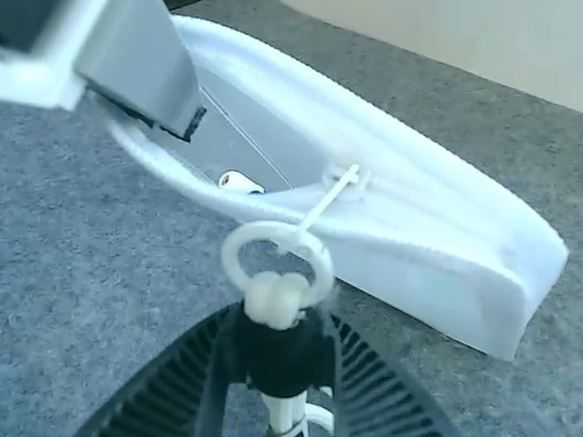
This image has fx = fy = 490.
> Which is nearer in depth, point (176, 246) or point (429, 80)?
Point (176, 246).
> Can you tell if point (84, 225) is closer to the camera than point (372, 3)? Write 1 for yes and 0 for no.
1
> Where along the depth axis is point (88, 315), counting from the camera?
30.2 cm.
